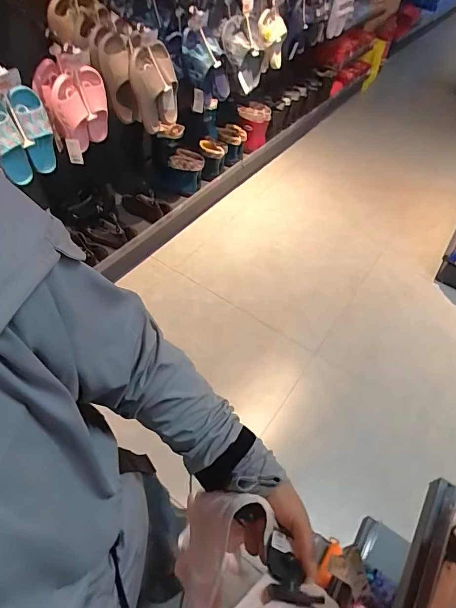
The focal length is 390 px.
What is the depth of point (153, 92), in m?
1.458
